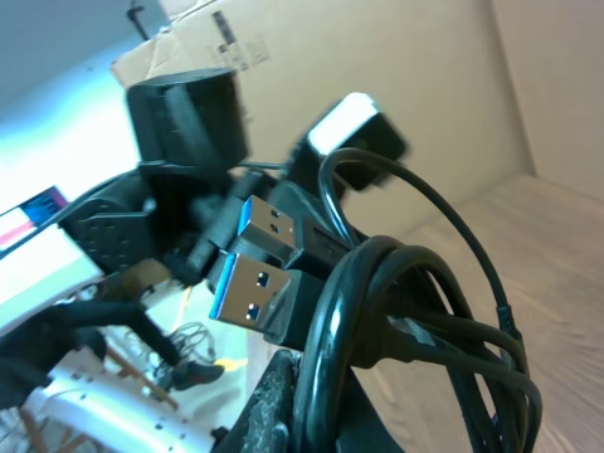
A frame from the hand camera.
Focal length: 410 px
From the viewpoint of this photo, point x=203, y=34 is 33.4in away.
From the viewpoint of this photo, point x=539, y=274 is 27.5in away.
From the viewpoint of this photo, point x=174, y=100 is 9.5in away.
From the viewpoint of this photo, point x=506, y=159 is 40.2in away.
